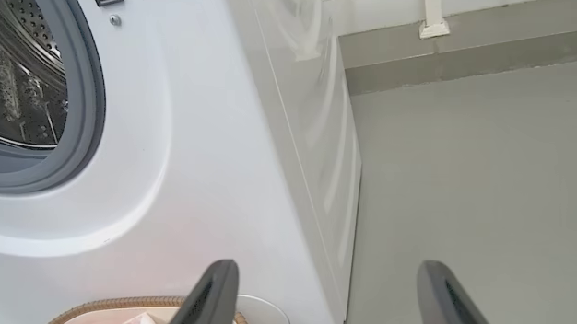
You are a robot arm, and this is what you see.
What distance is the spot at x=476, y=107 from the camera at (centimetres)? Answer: 104.0
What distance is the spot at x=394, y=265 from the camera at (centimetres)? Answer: 69.2
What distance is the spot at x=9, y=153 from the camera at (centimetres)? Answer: 57.9
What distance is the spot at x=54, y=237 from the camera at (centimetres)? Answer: 55.2
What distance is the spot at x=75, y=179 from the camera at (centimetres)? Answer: 50.1
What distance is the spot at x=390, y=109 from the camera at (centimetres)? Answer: 114.3
